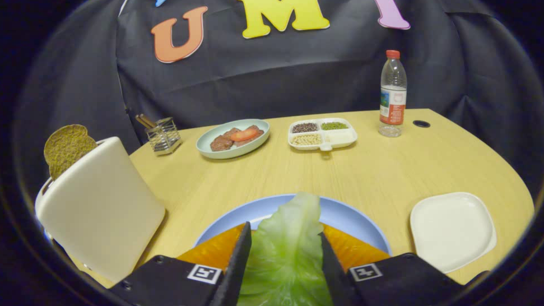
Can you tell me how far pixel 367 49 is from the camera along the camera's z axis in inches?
21.00

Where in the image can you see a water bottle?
(393, 95)

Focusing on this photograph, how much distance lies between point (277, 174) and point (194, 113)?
0.608 m

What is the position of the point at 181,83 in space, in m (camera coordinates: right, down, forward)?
(-0.413, -0.348, 0.681)

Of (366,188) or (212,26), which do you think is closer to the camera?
(366,188)

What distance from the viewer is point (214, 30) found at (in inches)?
22.13

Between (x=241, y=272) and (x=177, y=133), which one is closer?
(x=241, y=272)

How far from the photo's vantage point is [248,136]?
460mm

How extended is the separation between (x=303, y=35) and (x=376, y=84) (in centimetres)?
38.3

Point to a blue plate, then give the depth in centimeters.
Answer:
[347, 215], 18.8 centimeters

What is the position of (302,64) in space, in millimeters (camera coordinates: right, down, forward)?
(112, -394, 613)

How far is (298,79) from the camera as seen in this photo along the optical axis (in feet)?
2.121

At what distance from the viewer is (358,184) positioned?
26.1cm

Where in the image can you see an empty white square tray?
[452,229]

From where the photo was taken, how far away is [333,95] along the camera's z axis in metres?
0.663

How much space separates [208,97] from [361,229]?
75.8 cm

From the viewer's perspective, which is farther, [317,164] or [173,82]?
[173,82]

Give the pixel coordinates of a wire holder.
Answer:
(163,136)

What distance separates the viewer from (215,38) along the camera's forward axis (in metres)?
0.582

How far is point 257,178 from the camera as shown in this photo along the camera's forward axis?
0.326m

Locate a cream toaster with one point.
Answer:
[102,209]

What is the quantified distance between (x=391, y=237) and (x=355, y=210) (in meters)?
0.068

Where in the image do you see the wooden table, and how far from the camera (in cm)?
(387, 170), 27.5 cm
